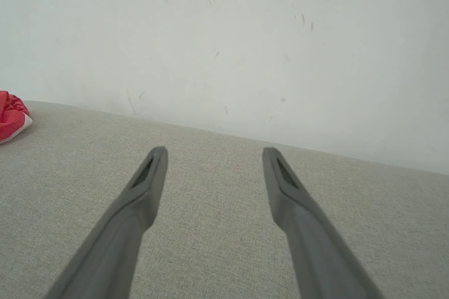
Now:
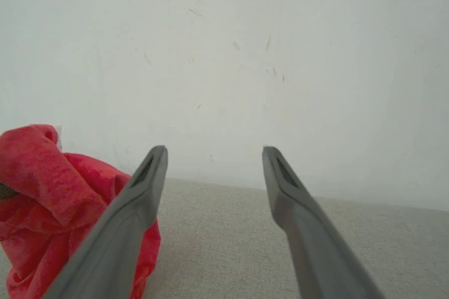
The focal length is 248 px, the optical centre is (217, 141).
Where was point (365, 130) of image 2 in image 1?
[390, 90]
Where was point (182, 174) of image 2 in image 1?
[195, 123]
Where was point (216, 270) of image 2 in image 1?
[233, 215]
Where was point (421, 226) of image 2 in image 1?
[435, 189]
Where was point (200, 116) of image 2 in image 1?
[218, 64]
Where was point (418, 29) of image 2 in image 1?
out of view
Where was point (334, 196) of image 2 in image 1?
[347, 155]
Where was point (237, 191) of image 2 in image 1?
[253, 144]
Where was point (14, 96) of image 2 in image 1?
[23, 35]
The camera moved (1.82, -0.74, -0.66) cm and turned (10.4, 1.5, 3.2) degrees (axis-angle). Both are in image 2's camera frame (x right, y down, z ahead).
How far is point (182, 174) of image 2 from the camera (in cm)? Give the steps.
Match in image 1: (195, 123)
Lens distortion: small
Corrected for the turn = (195, 123) rotated by (-10.4, -1.5, -3.2) degrees = (189, 170)
Disparity in x = 189 - 182 = 7 px, too small to triangulate
Depth by eye: about 63.2 cm
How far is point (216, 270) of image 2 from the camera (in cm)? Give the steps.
Match in image 1: (233, 215)
Lens distortion: small
Corrected for the turn = (233, 215) rotated by (-10.4, -1.5, -3.2) degrees = (233, 266)
Disparity in x = 233 - 216 = 17 px
Pixels from centre = 233 - 217 = 16 px
Depth = (focal length * move right - pixels from centre * move ahead) / disparity = (248 * 1.82 - 16 * (-0.66)) / 17 = (451.36 - (-10.56)) / 17 = 461.92 / 17 = 27.2 cm
